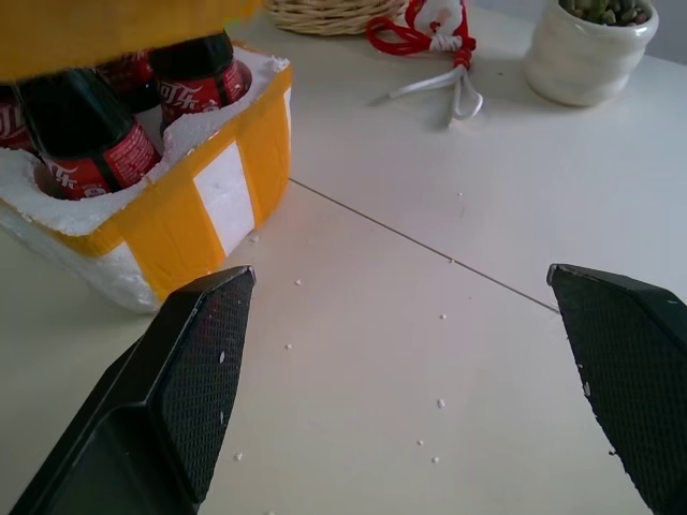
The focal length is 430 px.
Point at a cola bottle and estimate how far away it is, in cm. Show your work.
Position in the image: (97, 150)
Opposite edges: (40, 154), (124, 107)
Span in pixels = √((124 − 40)² + (154 − 107)²) = 96 px
True span ≈ 4.3 cm
Distance = focal length × true span / span in pixels = 430 × 4.3 / 96 = 19.3 cm
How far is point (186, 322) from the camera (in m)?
0.069
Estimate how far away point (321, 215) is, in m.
0.326
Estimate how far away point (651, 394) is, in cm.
6.7
